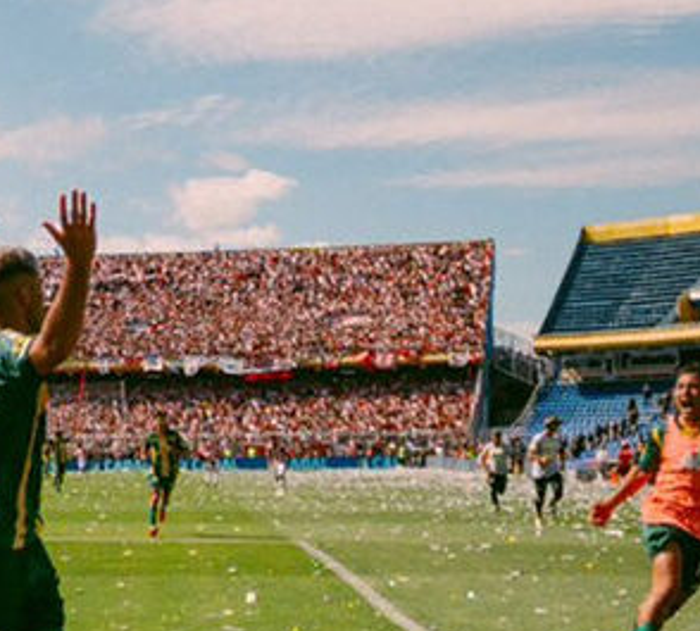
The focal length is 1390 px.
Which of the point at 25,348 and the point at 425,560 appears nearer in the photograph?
the point at 25,348

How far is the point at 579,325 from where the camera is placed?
68.7 meters

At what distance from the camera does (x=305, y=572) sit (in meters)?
16.2

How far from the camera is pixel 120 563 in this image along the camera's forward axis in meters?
17.5

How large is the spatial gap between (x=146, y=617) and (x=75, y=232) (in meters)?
8.19

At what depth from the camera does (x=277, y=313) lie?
262 ft

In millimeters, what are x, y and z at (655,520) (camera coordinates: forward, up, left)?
(8882, -1303, -1940)

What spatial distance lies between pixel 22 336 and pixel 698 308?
62.1 metres

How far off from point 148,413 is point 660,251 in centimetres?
2809

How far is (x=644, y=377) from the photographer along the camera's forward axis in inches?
2632

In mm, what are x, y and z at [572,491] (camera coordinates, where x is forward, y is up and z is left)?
(41304, -5222, -6571)

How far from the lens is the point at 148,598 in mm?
13512

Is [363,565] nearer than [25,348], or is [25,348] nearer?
[25,348]

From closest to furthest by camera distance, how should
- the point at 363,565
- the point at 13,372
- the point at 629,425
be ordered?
the point at 13,372, the point at 363,565, the point at 629,425

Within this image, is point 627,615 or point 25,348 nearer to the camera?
point 25,348

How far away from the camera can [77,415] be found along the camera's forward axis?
75.8 m

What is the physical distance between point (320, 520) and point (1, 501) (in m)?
22.3

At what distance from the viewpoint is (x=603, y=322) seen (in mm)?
67896

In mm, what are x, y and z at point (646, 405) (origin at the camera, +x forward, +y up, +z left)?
(62859, -4079, -13221)

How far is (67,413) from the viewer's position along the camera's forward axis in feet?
250

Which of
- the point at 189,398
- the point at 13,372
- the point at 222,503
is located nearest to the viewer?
the point at 13,372

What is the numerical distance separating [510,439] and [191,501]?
27001 mm

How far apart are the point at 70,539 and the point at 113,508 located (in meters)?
9.84
